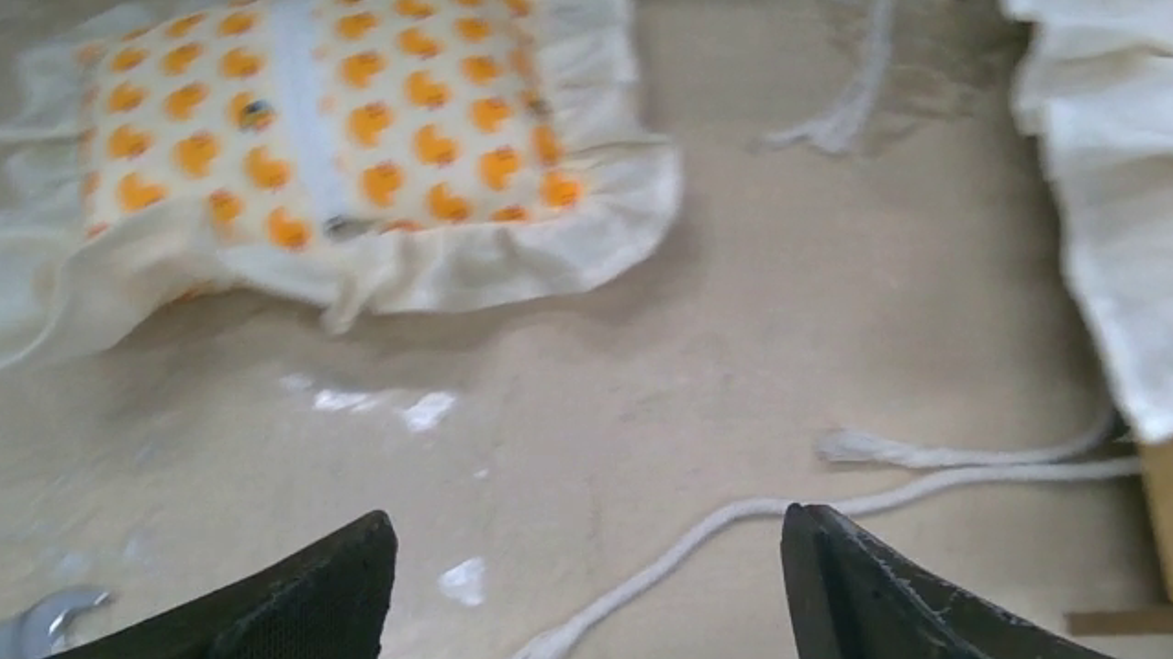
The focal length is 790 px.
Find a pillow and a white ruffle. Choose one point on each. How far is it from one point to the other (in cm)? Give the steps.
Pillow: at (353, 144), depth ≈ 28.8 cm
White ruffle: at (50, 298), depth ≈ 26.1 cm
Offset in the image plane ≈ 11.0 cm
Depth offset = 28.8 − 26.1 = 2.7 cm
Total distance = √(offset in the image plane² + depth offset²) = √(11.0² + 2.7²) = 11.3 cm
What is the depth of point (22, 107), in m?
0.34
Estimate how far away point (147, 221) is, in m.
0.27
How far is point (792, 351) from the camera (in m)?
0.34
